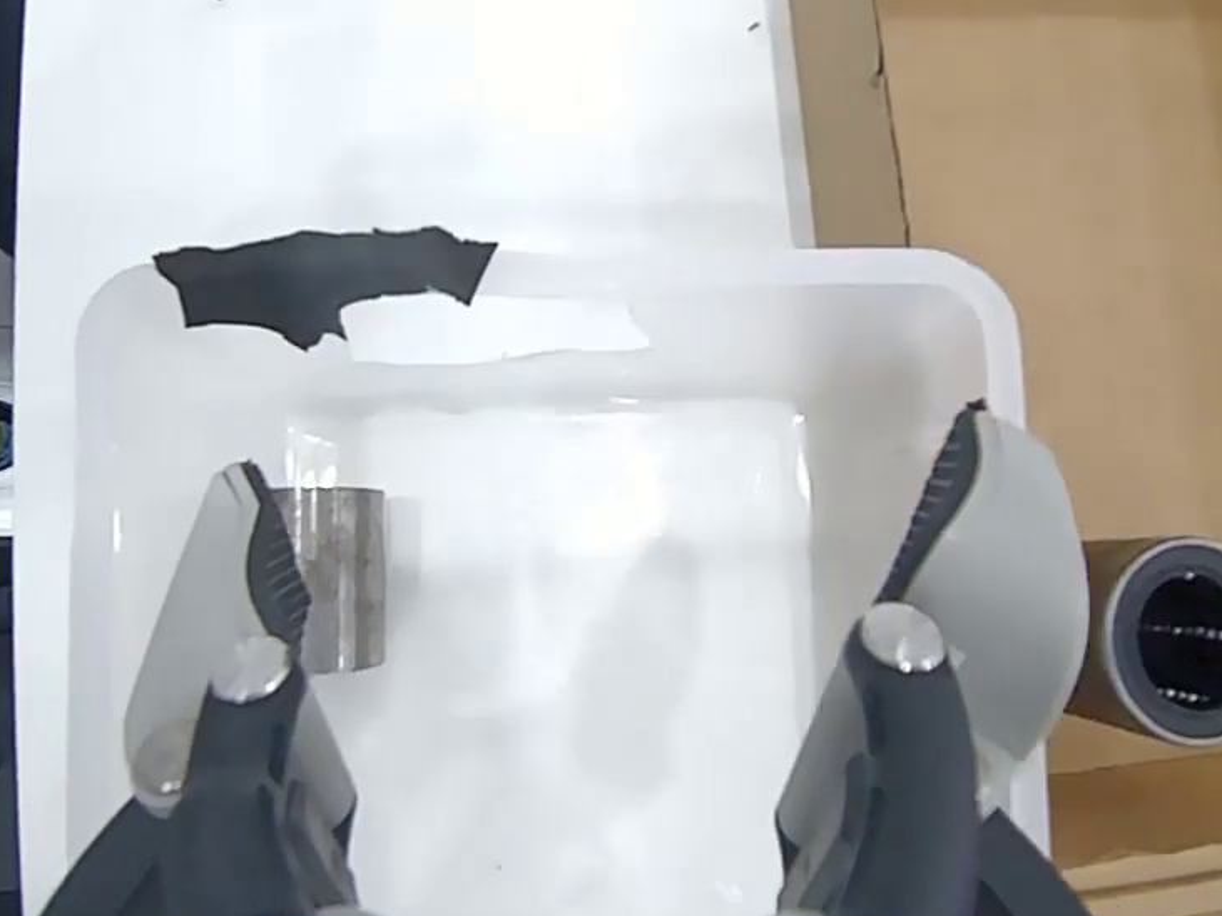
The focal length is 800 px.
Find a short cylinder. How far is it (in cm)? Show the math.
Location: (343, 584)
Endpoints: (327, 487), (348, 673)
Size in pixels = √((348 − 327)² + (673 − 487)²) = 187 px
Physical size ≈ 5.1 cm
Distance = focal length × physical size ÷ size in pixels = 800 × 5.1 ÷ 187 = 21.8 cm
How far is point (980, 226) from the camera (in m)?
0.273
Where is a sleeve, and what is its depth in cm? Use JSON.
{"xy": [1179, 644], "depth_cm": 20.3}
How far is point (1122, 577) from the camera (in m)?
0.191
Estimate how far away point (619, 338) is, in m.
0.203
